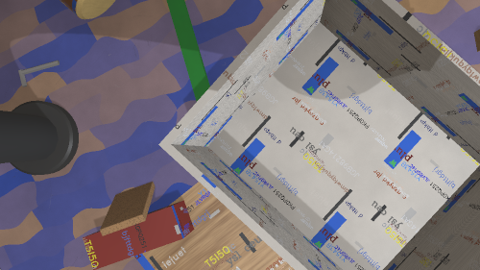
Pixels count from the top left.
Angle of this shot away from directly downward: 5°
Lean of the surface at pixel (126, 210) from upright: 21°
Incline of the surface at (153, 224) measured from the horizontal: 0°
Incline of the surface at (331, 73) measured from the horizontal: 0°
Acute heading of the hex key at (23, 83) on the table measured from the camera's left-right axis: 15°
